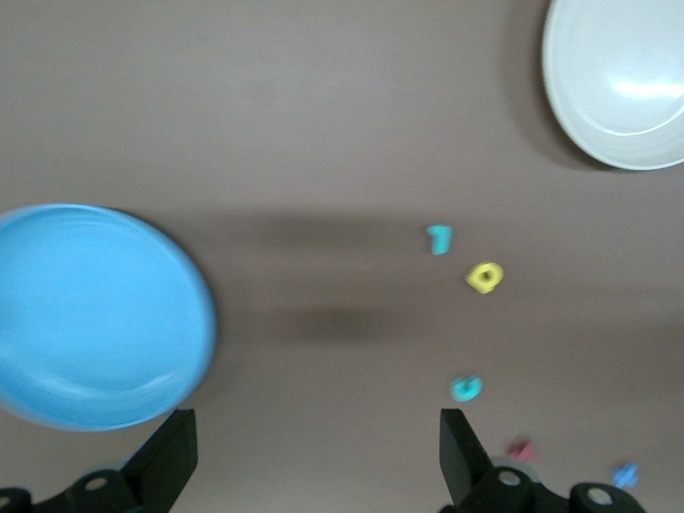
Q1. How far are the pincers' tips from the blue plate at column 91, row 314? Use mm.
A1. 282 mm

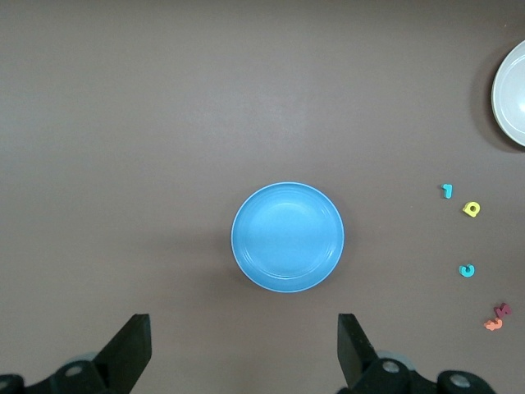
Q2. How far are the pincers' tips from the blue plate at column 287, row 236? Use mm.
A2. 412 mm

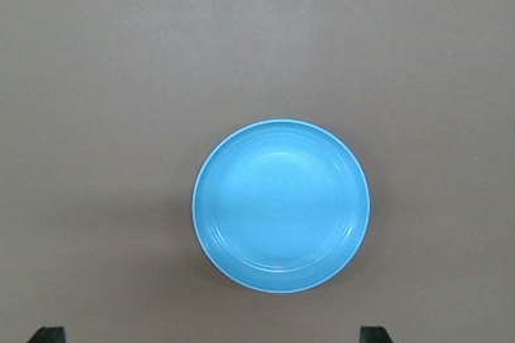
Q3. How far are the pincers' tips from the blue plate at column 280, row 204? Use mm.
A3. 410 mm

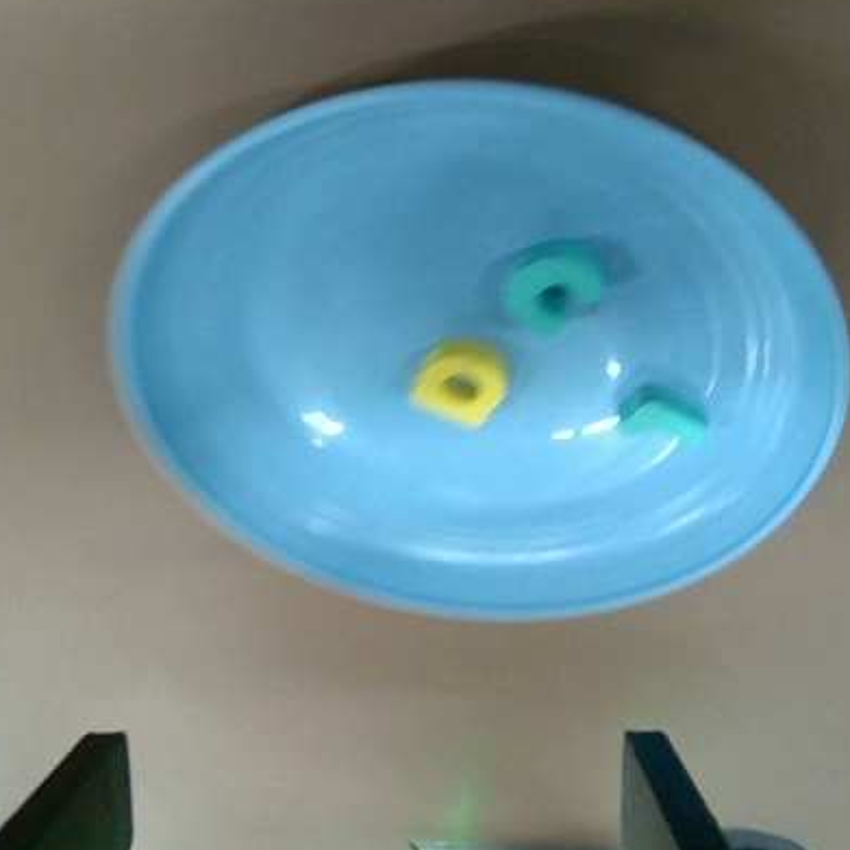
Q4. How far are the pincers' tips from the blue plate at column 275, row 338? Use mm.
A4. 123 mm

